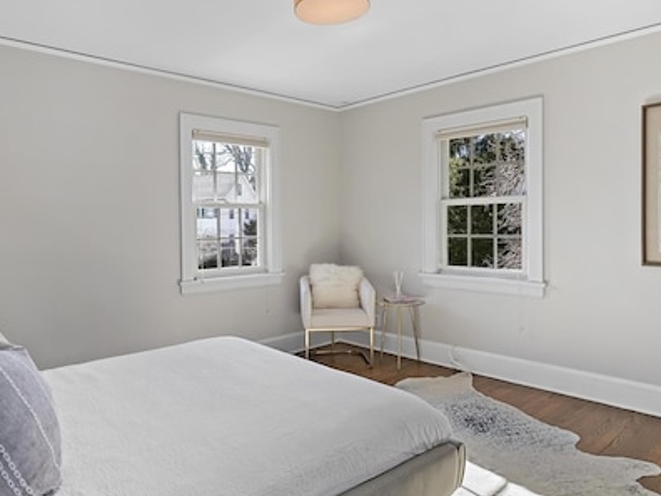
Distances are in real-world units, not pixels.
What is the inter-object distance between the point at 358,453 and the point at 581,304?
270cm

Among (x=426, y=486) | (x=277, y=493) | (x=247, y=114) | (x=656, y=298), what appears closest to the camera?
(x=277, y=493)

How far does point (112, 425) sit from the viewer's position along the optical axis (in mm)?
1673

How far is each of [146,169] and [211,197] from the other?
2.20 ft

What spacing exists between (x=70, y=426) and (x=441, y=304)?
338 cm

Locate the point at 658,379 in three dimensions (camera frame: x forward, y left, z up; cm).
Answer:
(342, -210, -85)

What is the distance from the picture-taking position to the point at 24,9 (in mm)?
2600

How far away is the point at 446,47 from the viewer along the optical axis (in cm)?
351

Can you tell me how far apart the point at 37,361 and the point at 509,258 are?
3615mm

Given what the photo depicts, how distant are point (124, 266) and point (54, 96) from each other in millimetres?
1299

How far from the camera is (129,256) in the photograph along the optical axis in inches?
144

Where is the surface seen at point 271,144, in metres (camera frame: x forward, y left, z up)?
(4.57, 0.57, 0.97)

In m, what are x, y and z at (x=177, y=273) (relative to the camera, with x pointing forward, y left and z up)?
(3.94, 1.25, -0.20)

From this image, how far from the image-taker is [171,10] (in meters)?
2.71

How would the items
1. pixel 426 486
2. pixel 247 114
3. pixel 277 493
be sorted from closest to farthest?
pixel 277 493
pixel 426 486
pixel 247 114

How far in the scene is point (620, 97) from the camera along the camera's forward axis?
3.46m

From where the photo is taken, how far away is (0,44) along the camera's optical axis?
9.80 feet

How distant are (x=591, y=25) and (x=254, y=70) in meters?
2.34

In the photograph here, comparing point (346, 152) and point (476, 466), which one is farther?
point (346, 152)

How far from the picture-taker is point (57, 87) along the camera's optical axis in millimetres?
3255

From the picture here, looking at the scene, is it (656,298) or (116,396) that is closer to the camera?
(116,396)

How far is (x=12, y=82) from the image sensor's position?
10.0 ft

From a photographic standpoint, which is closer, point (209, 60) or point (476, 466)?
point (476, 466)
